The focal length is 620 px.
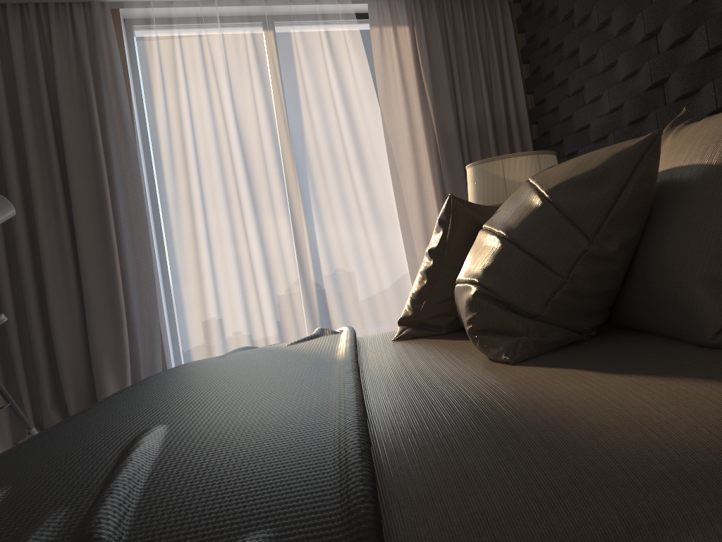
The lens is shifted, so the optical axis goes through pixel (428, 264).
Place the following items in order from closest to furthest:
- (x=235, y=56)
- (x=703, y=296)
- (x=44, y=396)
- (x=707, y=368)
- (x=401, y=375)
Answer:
(x=707, y=368)
(x=703, y=296)
(x=401, y=375)
(x=44, y=396)
(x=235, y=56)

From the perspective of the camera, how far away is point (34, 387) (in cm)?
329

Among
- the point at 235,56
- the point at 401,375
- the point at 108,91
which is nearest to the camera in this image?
the point at 401,375

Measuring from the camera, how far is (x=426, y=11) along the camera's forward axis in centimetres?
402

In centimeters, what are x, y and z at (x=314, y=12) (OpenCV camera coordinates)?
(-71, -156, 382)

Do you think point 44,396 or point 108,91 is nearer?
point 44,396

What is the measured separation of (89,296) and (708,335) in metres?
3.21

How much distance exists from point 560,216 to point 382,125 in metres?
2.89

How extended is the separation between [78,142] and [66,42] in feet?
1.85

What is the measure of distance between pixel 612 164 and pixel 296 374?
76 cm

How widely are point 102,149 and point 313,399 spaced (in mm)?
2993

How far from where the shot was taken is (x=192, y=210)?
11.9 ft

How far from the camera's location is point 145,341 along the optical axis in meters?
3.41

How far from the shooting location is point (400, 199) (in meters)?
3.94

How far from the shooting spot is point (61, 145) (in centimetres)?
342

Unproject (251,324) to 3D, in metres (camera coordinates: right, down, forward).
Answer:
(-1.05, 0.35, 3.65)

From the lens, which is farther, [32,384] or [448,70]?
[448,70]

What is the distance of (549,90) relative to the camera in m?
3.73

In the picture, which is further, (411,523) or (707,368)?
(707,368)

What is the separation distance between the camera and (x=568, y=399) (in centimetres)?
87

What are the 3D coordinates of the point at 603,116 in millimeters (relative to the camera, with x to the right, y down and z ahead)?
(845, -715, 2997)

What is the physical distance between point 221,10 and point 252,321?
1.85 metres

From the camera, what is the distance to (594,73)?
309 cm
